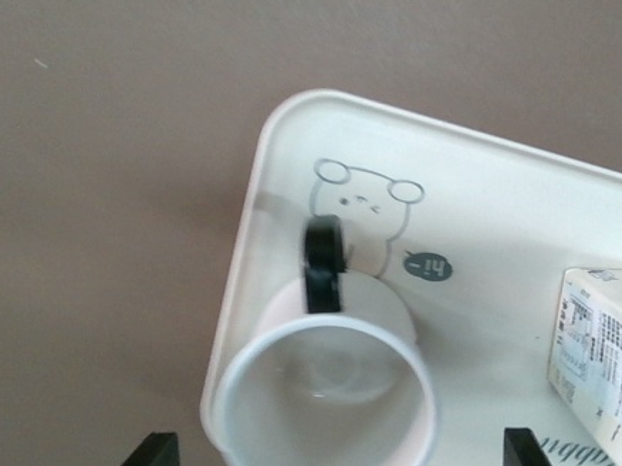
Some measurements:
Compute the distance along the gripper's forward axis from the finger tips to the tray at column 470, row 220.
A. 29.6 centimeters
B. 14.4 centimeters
B.
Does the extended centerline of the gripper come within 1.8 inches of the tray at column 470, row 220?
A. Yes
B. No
B.
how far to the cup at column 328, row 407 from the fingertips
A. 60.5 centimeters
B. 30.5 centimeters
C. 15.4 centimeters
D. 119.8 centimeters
C.
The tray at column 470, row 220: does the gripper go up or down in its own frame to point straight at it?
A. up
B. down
A.
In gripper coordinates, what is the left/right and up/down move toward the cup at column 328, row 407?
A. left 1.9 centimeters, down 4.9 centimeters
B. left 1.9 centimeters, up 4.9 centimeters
A.
